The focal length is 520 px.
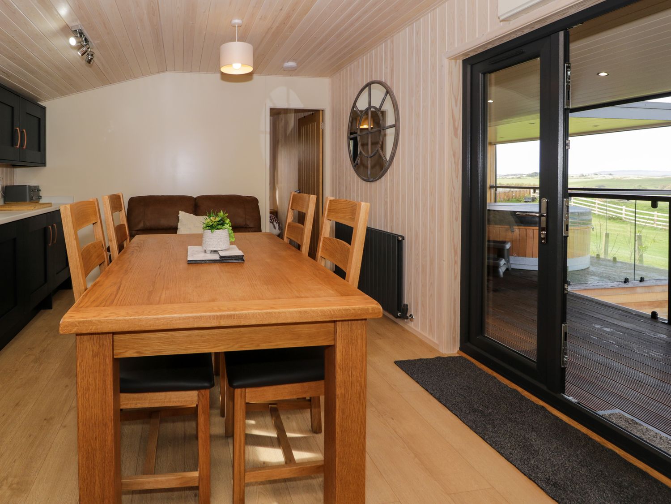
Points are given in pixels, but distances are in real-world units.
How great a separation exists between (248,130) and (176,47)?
57.2 inches

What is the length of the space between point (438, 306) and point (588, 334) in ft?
4.13

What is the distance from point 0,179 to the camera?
4836mm

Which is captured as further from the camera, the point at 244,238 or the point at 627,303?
the point at 627,303

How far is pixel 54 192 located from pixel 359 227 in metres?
4.79

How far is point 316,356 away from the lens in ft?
5.90

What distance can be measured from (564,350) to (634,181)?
2746mm

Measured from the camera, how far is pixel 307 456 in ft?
6.93

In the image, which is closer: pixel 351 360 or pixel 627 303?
pixel 351 360

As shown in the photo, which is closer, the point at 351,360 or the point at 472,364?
the point at 351,360

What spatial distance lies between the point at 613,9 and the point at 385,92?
226 cm

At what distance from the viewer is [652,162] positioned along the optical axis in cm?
455

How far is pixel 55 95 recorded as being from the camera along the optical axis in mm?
5180

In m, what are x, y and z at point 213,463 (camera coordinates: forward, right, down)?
(2.04, -0.48, 0.84)

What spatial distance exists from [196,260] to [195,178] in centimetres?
394

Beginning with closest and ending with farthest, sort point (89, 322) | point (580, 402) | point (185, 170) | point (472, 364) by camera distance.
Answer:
1. point (89, 322)
2. point (580, 402)
3. point (472, 364)
4. point (185, 170)

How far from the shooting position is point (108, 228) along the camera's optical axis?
263 centimetres

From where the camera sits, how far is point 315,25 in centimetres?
386

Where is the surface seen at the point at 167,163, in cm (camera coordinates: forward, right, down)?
(563, -184, -97)

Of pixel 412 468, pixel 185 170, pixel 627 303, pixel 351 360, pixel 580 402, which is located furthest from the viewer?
pixel 185 170

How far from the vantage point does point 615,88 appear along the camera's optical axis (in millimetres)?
4914

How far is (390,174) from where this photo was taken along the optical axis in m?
4.21

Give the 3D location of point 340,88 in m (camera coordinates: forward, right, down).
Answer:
(5.48, 0.05, -1.74)
